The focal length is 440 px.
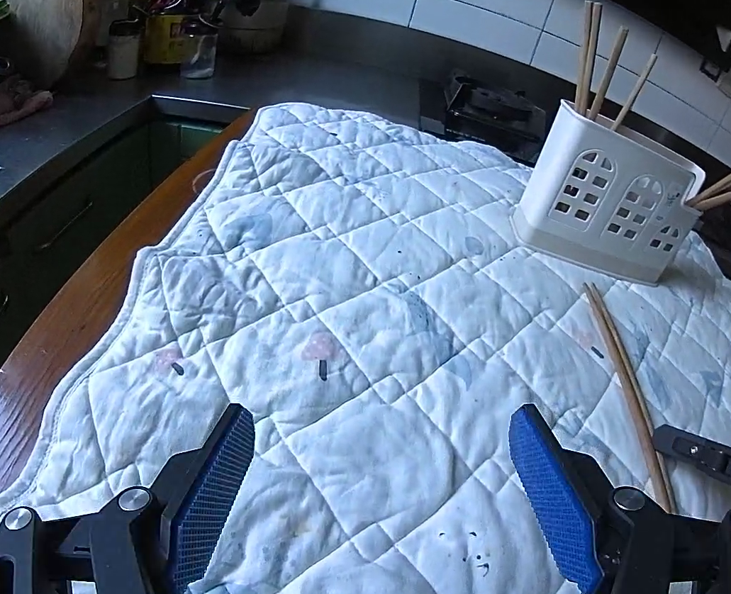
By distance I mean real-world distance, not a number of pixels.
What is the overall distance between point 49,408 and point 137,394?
0.05m

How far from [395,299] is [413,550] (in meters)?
0.17

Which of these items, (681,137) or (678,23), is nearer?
(678,23)

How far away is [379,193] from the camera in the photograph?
42.1 cm

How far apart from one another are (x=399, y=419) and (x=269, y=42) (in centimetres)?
92.0

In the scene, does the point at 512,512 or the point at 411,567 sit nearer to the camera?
the point at 411,567

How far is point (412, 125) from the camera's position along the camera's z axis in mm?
674

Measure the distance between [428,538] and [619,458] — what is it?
14.8 cm

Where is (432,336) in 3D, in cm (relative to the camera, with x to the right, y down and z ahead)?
(4.5, 2.6, 28.8)

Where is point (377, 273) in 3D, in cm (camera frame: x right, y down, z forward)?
(0.9, -1.8, 32.9)

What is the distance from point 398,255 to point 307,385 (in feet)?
0.49

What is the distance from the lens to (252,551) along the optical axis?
16.2 cm

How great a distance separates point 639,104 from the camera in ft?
3.18

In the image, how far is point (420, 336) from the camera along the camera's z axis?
28.5 cm

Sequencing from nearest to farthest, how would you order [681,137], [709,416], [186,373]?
1. [186,373]
2. [709,416]
3. [681,137]

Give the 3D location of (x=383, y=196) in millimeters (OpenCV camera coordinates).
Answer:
(17, -97, 416)

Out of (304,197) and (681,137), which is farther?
(681,137)

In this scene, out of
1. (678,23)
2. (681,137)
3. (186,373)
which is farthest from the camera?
(681,137)

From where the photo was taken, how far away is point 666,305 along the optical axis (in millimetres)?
397

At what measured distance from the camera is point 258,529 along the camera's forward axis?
0.560ft

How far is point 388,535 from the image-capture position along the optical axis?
181 millimetres

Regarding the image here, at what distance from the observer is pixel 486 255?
37.9 centimetres

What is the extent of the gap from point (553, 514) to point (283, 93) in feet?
2.42
